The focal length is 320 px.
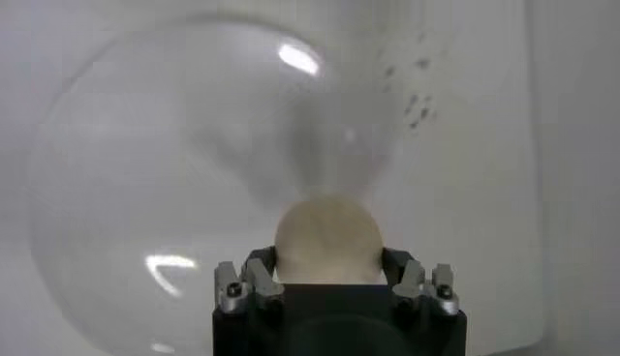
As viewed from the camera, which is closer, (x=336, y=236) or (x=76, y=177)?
(x=336, y=236)

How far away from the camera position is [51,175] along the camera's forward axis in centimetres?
26.0

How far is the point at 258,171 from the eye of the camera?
0.312 metres

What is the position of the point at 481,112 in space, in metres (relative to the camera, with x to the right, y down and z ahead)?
(0.197, -0.078, 0.369)

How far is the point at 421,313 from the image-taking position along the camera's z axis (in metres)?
0.150

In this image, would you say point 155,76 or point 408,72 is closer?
point 155,76

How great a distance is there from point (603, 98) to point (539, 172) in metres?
0.103

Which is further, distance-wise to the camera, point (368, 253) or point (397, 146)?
point (397, 146)

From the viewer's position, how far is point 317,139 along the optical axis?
322 mm

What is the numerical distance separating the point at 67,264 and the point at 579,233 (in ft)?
1.681

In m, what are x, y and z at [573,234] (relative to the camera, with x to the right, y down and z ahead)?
(0.293, 0.062, 0.353)

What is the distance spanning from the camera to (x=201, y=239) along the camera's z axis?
301mm

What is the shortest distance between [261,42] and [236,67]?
3.2cm

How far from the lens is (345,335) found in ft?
0.423

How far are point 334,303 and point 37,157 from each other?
267 millimetres

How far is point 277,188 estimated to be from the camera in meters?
0.316

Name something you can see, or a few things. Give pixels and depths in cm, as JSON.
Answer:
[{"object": "plate", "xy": [144, 194], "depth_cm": 28.9}, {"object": "bun", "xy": [327, 240], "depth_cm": 22.4}]

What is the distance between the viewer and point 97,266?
279 mm
